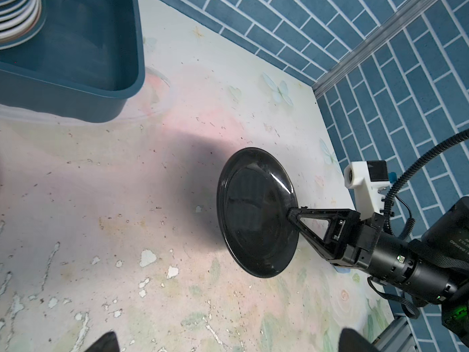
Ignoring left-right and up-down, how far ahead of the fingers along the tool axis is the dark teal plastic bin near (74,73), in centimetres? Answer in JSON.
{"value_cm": 26.7}
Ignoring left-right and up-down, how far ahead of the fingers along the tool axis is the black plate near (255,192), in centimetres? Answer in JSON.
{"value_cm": 21.1}
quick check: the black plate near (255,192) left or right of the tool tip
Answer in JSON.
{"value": "right"}
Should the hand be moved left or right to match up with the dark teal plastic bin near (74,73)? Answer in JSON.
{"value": "left"}
